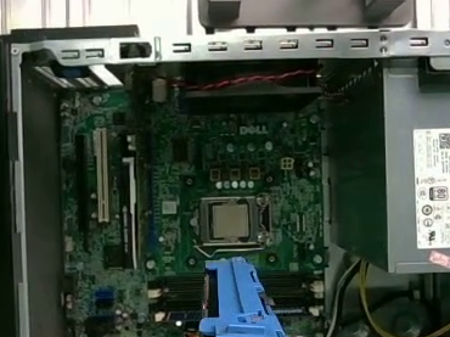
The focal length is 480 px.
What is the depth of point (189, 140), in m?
0.45
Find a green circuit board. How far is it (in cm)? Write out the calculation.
Position in the image: (201, 187)
Endpoints: (64, 220), (322, 210)
Size in the image = √((322 - 64)² + (220 - 210)²) = 258 px
Real size ≈ 24.1 cm
Depth = focal length · real size / size in the image = 480 · 24.1 / 258 = 44.8 cm
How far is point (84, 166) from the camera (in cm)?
44.3
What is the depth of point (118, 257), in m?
0.45
